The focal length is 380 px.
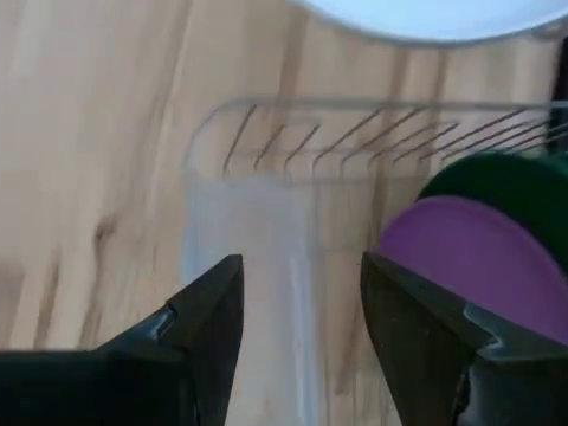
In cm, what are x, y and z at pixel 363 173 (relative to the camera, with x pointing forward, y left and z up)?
(39.0, -7.9, 4.0)

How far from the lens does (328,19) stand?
0.377 metres

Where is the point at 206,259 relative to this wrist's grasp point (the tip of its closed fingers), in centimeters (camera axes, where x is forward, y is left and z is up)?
(23.7, 7.6, -2.4)

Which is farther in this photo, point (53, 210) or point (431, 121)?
point (431, 121)

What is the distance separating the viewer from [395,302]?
85 millimetres

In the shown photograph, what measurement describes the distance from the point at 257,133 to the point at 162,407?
328 mm

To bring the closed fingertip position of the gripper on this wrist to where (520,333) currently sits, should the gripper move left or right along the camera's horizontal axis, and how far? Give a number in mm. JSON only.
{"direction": "right", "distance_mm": 33}

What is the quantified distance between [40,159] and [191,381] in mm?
320

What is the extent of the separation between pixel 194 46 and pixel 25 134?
161 mm

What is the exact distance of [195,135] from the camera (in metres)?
0.343

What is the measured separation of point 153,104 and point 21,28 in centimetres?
11.8

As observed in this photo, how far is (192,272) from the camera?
1.126ft

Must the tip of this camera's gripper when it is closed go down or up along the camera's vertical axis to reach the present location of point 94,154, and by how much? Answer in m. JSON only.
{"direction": "up", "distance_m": 0.068}

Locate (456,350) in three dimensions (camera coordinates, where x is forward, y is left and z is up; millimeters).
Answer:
(64, -28, -22)

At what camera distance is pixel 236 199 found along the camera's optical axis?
0.354 metres

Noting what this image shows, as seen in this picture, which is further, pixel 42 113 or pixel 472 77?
pixel 472 77

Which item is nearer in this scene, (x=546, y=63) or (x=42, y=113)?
(x=42, y=113)

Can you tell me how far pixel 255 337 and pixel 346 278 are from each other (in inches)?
4.15

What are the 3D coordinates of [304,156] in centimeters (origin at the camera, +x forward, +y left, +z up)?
(37.2, -1.9, 5.4)

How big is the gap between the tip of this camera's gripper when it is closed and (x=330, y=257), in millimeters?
275

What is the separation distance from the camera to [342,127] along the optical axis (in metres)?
0.383

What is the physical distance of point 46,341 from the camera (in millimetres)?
310

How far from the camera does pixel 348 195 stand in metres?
0.386

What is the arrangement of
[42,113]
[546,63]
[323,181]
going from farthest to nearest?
[546,63] → [323,181] → [42,113]

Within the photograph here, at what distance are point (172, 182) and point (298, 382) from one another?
0.224 m

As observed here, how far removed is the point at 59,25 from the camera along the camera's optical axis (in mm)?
311

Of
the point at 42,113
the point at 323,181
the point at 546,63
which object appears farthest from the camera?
the point at 546,63
